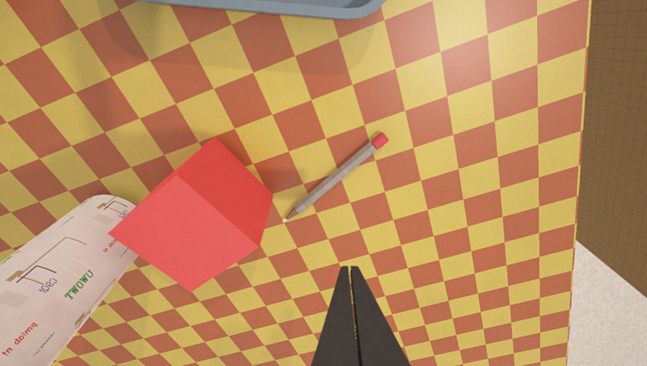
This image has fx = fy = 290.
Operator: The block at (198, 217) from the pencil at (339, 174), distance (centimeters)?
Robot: 9.4 centimeters.
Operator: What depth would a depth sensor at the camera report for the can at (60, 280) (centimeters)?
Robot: 15.0 centimeters.
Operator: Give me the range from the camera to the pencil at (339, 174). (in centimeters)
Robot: 20.1 centimeters.
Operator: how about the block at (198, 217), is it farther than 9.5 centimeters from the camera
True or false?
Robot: True.
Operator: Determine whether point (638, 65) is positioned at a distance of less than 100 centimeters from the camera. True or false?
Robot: True.
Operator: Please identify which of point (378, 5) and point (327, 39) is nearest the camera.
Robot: Point (378, 5).
